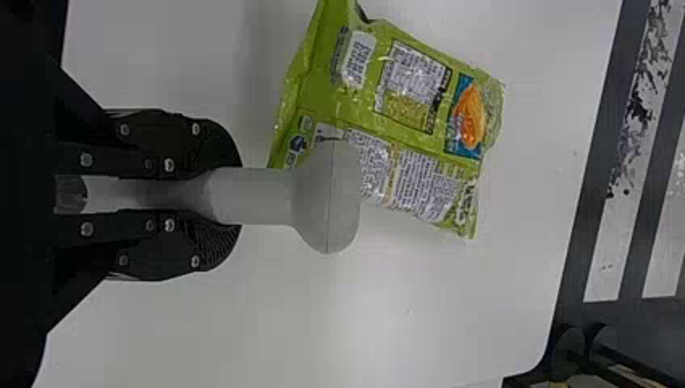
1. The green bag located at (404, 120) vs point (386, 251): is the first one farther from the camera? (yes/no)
No.
